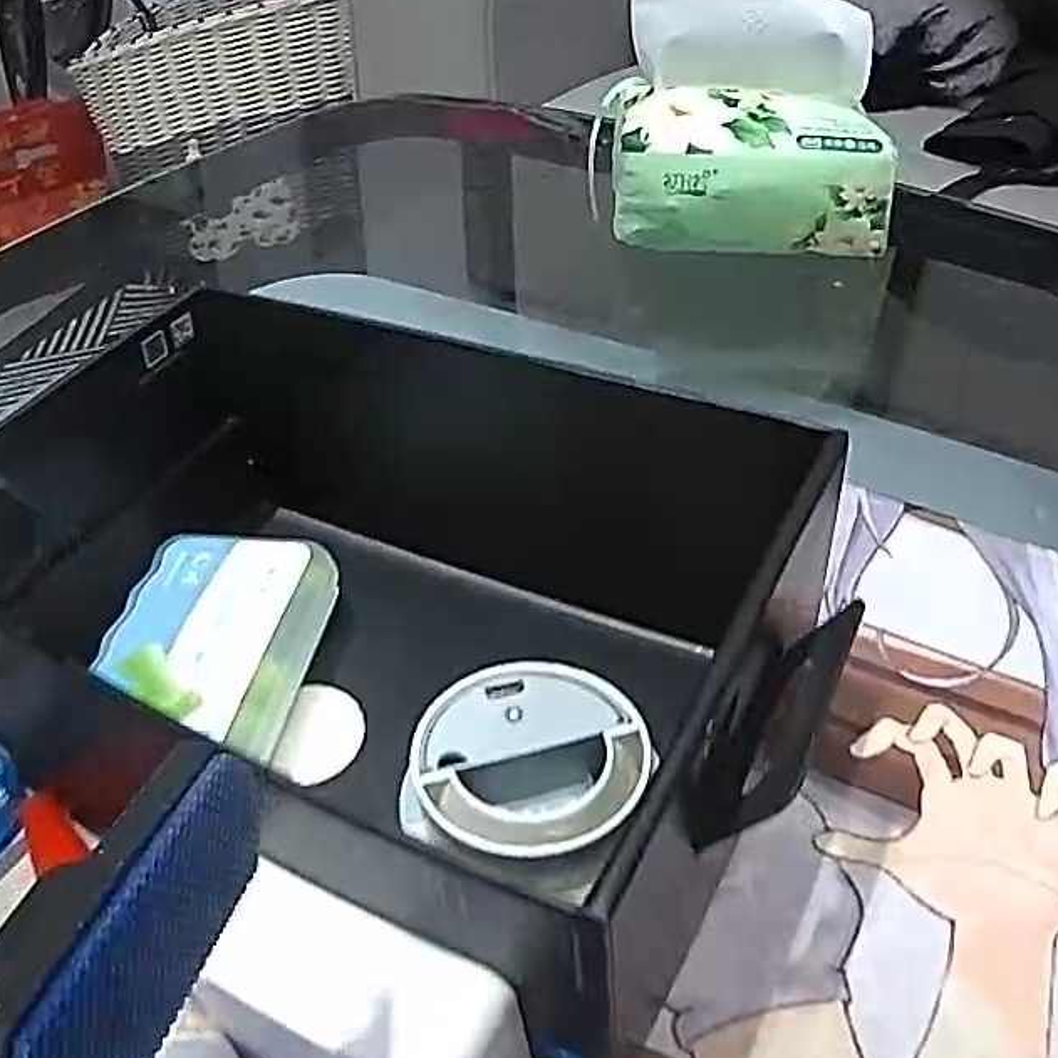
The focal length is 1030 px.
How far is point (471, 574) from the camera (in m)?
0.269
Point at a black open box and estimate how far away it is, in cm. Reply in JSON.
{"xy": [621, 931], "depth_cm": 12.6}
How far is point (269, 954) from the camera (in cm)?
13.7
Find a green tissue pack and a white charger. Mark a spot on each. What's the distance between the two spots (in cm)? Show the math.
Green tissue pack: pixel (746, 175), depth ≈ 41.8 cm
White charger: pixel (369, 1006), depth ≈ 13.2 cm
Gap across the image ≈ 21.6 cm
Depth gap = 41.8 - 13.2 = 28.6 cm
Straight-line distance = √(gap across the image² + depth gap²) = √(21.6² + 28.6²) = 35.8 cm
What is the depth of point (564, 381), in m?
0.225
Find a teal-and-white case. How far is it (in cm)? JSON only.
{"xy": [218, 621], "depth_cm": 22.4}
